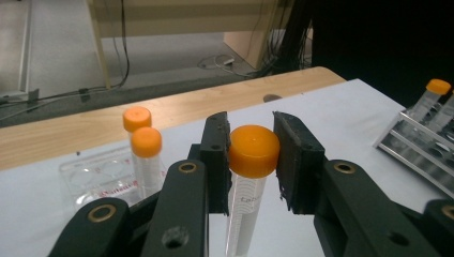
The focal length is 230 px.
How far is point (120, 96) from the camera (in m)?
1.448
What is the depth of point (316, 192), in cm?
7.8
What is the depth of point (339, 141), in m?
0.378
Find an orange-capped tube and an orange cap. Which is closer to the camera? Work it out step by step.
Orange-capped tube: at (146, 138), depth ≈ 16.0 cm
Orange cap: at (254, 147), depth ≈ 8.6 cm
Comparison: 8.6 < 16.0
Closer: orange cap
